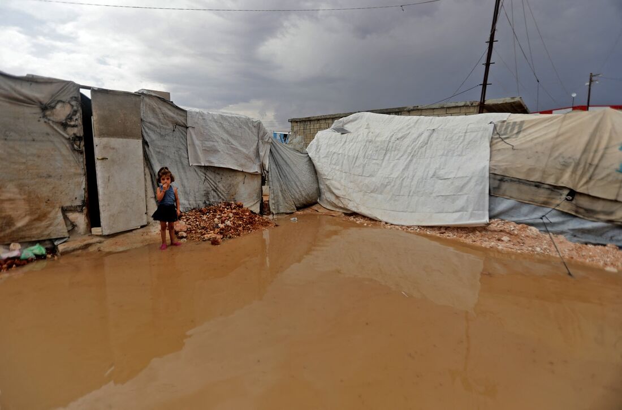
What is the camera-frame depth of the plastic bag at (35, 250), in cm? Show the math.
Edges: (31, 246), (45, 255)
True size parallel to the image plane ≈ 21.5 cm
Apparent size = √((45 - 31)² + (255 - 246)²) = 17 px
Focal length ≈ 290 px
Distance from the camera = focal length · true size / apparent size = 290 · 21.5 / 17 = 366.8 cm
